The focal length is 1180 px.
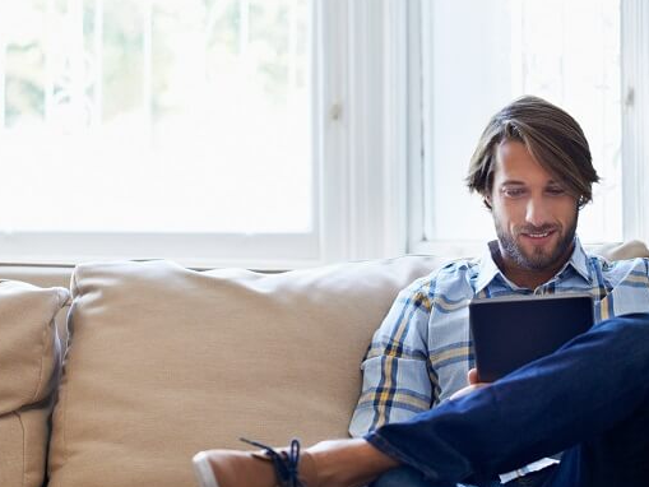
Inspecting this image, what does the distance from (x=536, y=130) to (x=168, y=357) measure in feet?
2.47

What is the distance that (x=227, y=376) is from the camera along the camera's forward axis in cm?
204

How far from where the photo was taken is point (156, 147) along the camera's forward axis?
3032mm

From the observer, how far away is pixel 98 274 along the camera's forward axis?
2159 millimetres

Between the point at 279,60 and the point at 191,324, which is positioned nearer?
the point at 191,324

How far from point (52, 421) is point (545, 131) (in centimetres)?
101

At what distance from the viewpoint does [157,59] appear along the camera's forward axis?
9.94 feet

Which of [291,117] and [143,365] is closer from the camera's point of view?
[143,365]

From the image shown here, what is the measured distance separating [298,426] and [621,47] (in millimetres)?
1282

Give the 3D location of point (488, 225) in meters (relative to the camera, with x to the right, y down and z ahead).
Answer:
(0.41, -0.05, 2.93)

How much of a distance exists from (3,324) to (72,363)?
0.46 ft

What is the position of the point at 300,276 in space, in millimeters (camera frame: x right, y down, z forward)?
(-46, 61, 2226)

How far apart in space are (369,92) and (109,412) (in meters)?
1.26

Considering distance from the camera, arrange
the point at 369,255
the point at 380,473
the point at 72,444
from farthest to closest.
1. the point at 369,255
2. the point at 72,444
3. the point at 380,473

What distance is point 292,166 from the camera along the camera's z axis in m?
3.03

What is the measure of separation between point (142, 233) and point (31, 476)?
107 cm

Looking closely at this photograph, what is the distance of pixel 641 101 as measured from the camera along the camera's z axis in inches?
106

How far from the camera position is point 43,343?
6.82ft

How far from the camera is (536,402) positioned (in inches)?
62.2

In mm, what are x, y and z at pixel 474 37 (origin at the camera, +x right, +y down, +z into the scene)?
(376, -515, 2927)

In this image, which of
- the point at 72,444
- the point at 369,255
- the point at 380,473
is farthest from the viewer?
the point at 369,255

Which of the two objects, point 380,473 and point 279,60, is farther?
point 279,60

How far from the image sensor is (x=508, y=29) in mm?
2883
